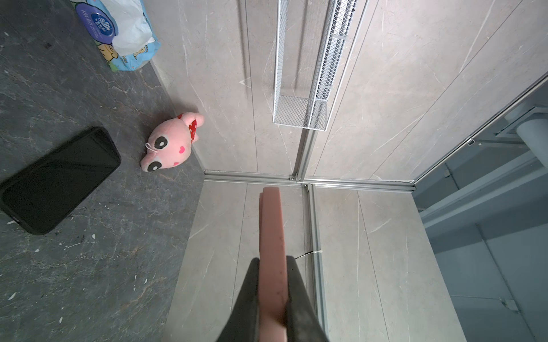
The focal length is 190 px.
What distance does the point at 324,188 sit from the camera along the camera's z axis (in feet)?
2.861

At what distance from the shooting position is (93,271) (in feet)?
1.048

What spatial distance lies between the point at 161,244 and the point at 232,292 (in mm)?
302

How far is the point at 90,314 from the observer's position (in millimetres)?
319

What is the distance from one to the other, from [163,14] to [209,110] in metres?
0.238

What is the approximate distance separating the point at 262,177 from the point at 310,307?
2.668 feet

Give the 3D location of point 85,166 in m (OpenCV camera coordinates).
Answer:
(-0.284, 0.006, 0.288)

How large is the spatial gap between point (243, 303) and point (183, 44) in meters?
0.513

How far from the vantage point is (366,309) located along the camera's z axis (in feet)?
2.108

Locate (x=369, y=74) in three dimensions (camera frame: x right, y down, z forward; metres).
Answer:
(0.239, -0.203, 0.476)

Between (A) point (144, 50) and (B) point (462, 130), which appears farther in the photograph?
(B) point (462, 130)

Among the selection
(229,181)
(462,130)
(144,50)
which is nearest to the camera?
(144,50)

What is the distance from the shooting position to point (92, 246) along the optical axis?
0.317 m

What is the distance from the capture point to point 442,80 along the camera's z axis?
1.571ft

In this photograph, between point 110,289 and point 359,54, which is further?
point 359,54

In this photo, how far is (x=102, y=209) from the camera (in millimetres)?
330

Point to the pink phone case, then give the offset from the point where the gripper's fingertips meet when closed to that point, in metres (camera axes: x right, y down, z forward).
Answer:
(272, 236), offset (0.000, -0.020, -0.009)

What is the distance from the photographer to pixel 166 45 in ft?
1.440
